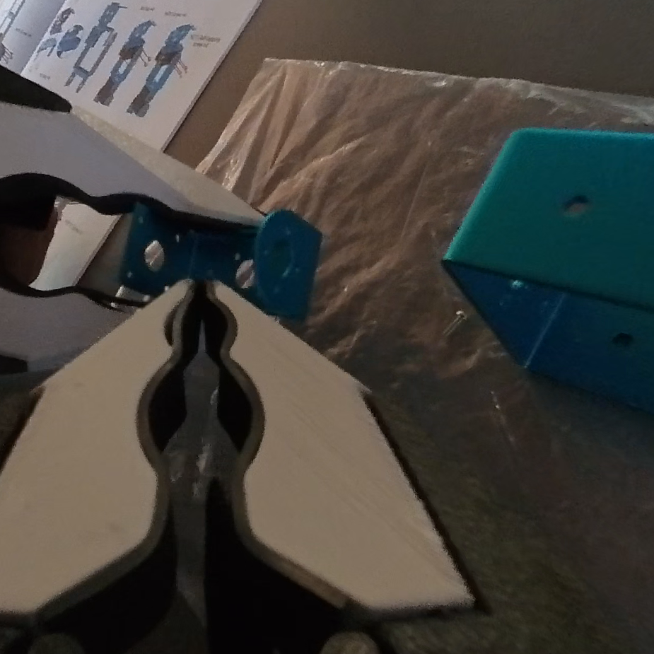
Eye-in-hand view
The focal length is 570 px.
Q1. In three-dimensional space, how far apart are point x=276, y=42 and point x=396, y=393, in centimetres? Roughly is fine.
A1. 16 cm

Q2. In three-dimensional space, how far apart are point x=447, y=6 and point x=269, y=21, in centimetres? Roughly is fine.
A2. 8 cm

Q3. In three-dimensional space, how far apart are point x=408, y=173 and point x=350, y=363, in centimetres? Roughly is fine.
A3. 6 cm

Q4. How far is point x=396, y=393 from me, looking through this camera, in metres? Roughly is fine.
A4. 0.16 m

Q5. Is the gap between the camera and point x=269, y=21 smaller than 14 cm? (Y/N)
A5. N

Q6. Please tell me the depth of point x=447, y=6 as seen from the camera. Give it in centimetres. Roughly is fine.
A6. 20 cm

